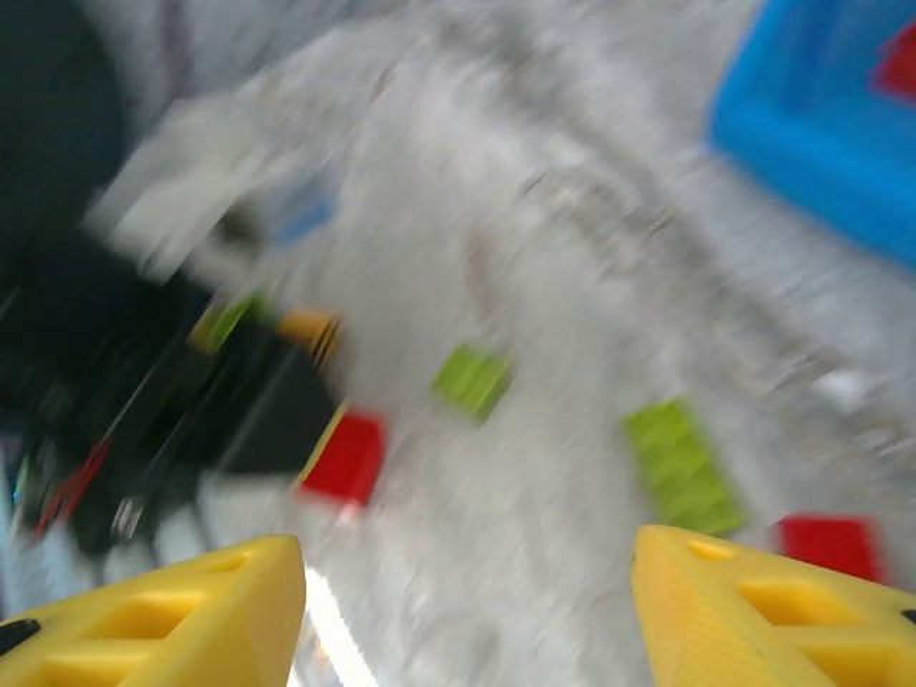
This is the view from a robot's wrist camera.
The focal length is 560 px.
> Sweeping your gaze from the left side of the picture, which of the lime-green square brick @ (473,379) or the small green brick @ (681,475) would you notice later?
the small green brick
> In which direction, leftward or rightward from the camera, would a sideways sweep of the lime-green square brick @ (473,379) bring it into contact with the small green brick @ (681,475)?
rightward
